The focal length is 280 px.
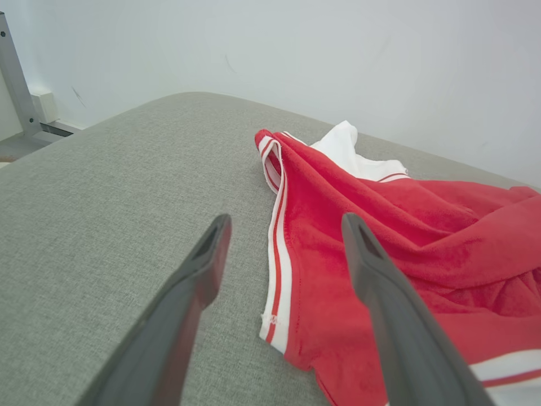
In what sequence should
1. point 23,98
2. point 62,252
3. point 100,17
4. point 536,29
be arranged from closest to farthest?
1. point 62,252
2. point 536,29
3. point 100,17
4. point 23,98

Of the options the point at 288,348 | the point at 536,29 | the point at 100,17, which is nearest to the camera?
the point at 288,348

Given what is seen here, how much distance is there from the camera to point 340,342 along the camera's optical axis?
152mm

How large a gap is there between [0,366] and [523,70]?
0.783 meters

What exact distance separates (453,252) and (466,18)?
1.688 ft

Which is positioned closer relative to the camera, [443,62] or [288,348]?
[288,348]

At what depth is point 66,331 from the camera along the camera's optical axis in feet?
0.524

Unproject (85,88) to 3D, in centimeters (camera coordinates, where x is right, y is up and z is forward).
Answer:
(-50.8, 31.5, 77.1)

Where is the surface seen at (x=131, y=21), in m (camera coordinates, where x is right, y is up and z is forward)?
(-0.321, 0.419, 0.644)

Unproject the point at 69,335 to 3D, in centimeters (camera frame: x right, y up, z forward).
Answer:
(-11.8, -7.8, 15.8)

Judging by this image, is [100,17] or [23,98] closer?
[100,17]

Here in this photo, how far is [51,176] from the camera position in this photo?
259 millimetres

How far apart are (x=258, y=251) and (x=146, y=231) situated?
0.293ft

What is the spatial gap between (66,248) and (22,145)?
2.621 ft

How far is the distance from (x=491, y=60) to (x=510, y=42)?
0.129ft

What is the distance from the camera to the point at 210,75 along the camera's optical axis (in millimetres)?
656

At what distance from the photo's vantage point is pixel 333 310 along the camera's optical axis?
0.166 m

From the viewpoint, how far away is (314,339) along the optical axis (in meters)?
0.156

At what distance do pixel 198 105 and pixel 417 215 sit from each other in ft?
1.157

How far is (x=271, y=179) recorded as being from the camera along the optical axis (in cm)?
25.6

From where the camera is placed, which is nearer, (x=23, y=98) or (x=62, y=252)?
(x=62, y=252)

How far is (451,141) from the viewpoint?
573mm

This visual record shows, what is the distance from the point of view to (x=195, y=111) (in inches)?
16.07
